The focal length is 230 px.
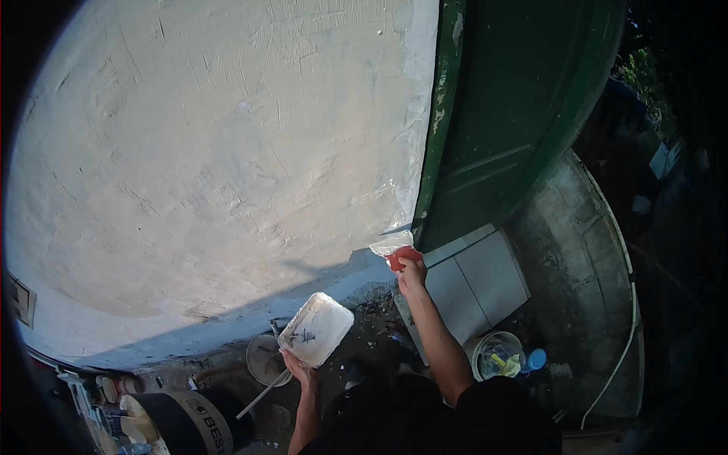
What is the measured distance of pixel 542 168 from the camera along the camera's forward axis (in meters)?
0.992

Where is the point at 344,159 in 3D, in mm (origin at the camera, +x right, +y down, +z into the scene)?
(-28, -113, 368)

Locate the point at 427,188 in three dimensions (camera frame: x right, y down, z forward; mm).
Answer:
(173, -105, 591)

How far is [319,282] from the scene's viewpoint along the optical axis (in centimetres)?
80.1

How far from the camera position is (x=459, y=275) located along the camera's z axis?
59.34 inches

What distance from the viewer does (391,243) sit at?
0.632 m

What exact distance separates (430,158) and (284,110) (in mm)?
344

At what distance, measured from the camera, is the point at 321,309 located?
0.547 meters

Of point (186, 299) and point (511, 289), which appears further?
point (511, 289)

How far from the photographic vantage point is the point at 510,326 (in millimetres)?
1310

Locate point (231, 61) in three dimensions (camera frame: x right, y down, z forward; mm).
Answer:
(-135, -172, 165)

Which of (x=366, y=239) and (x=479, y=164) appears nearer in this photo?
(x=366, y=239)

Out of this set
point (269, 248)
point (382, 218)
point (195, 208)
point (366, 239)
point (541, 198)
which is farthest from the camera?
point (541, 198)

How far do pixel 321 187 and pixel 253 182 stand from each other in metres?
0.123

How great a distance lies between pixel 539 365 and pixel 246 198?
1.754m

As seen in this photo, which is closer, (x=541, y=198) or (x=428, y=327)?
(x=428, y=327)

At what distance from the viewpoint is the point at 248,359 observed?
1082 mm

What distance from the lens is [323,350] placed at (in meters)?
0.499

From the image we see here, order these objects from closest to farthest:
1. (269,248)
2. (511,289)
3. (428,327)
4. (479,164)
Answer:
(428,327) → (269,248) → (479,164) → (511,289)

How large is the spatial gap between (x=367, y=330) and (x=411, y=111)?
4.592 feet

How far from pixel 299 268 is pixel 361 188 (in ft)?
1.082

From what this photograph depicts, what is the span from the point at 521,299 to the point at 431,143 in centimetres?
153.5

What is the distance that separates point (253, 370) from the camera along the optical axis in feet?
3.483
